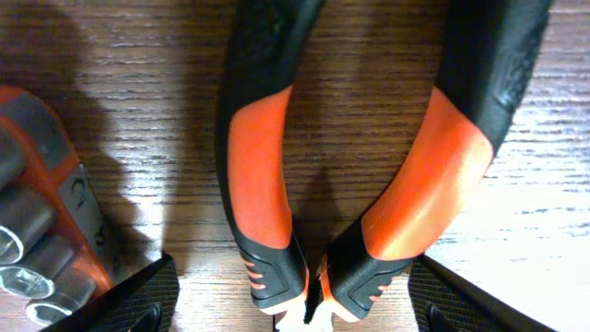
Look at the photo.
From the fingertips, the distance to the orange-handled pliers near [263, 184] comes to 48 millimetres.
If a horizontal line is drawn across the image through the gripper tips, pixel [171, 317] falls below it.
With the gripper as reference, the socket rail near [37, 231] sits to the left.
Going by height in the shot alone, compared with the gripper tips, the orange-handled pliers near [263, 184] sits higher.
